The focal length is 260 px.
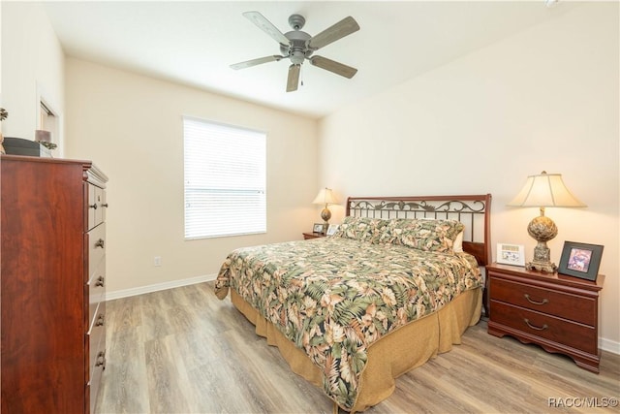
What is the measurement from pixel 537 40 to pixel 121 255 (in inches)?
194

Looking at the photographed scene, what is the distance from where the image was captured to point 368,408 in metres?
1.47

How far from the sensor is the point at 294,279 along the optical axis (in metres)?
1.79

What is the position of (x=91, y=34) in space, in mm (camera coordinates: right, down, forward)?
(-2084, -1645, 2441)

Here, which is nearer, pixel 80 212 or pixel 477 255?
pixel 80 212

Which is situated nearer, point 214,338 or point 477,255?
point 214,338

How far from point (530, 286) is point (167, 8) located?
3.71 m

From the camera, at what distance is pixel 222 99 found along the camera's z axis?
12.6ft

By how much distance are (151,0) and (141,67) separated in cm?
122

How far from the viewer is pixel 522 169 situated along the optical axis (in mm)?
2434

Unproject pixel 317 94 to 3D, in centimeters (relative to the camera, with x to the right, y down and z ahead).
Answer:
(11, -165, 376)

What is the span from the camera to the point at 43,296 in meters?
1.04

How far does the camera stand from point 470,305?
2408 mm

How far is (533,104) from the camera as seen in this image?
2363 mm

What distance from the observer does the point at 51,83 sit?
7.62ft

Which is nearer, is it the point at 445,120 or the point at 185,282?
the point at 445,120

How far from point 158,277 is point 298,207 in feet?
8.04

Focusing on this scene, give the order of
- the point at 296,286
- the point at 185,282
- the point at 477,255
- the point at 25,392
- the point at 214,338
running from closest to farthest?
the point at 25,392 < the point at 296,286 < the point at 214,338 < the point at 477,255 < the point at 185,282

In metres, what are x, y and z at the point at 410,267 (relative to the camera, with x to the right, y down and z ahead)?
(0.77, 0.46, 1.97)

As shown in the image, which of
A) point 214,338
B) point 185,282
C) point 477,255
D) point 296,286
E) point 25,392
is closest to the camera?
point 25,392

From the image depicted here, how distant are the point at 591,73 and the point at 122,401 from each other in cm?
410

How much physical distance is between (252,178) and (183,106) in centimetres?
140

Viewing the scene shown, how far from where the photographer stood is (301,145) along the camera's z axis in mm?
4770
